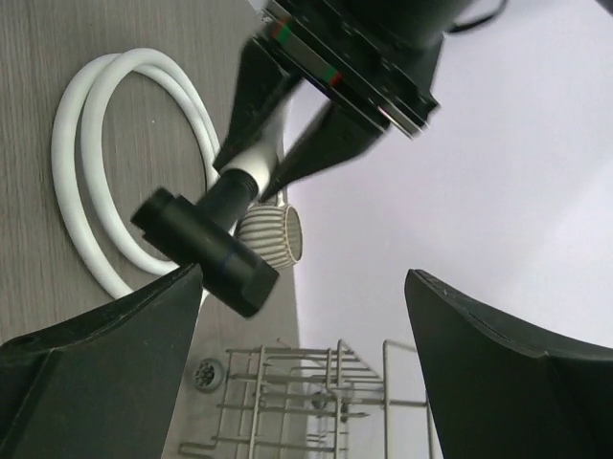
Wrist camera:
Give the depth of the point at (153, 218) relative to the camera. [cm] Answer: 14.7 centimeters.
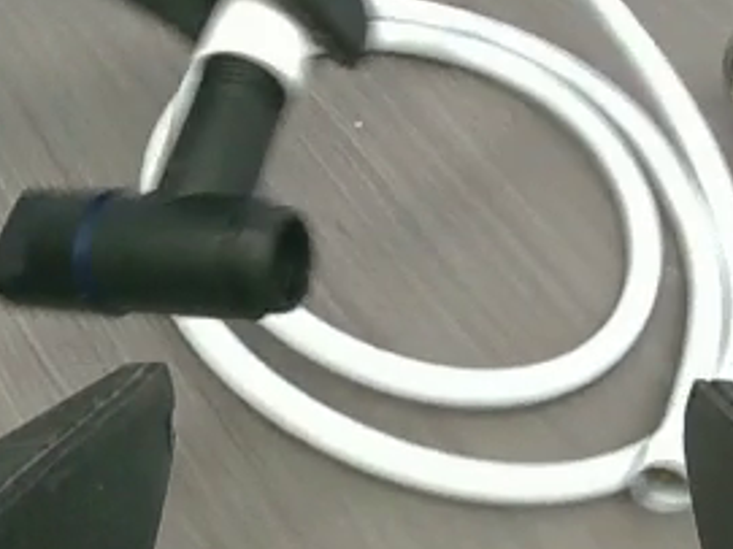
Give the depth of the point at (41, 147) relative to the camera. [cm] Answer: 42.1 centimeters.
